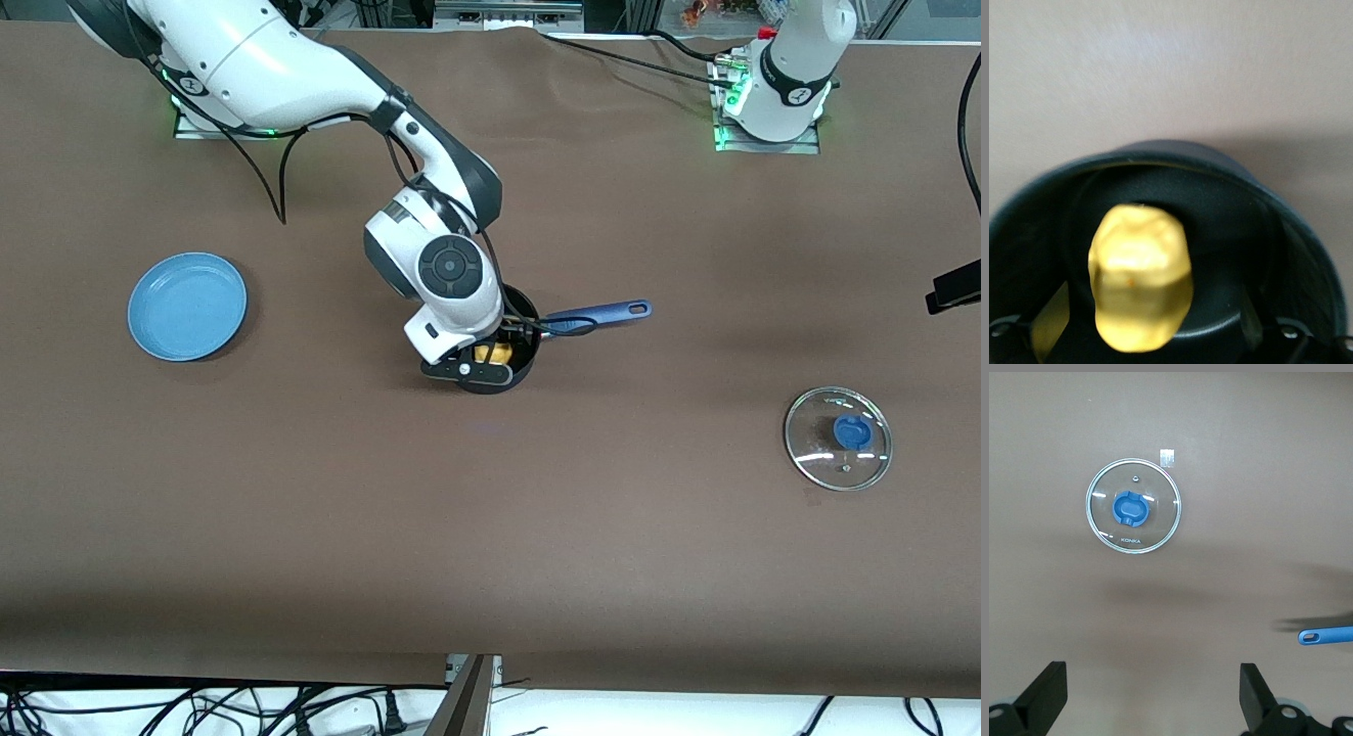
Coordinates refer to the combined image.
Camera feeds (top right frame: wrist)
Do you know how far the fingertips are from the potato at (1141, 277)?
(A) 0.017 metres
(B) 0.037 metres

A

